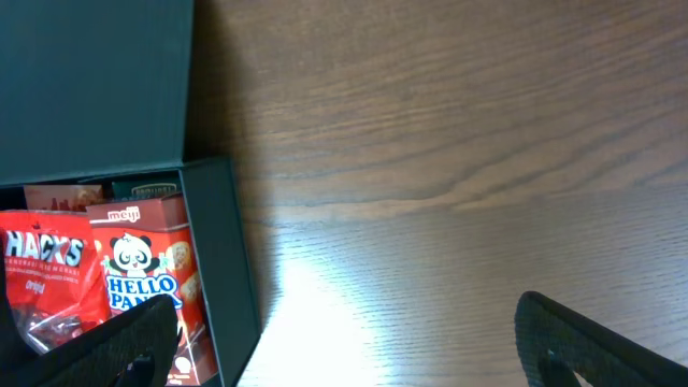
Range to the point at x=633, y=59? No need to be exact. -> 10 inches.
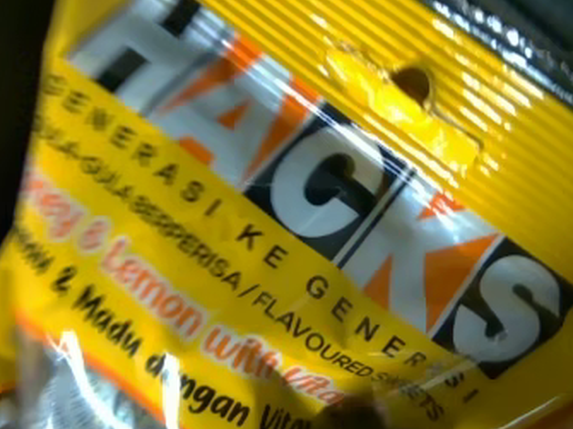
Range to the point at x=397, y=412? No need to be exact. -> 3 inches.
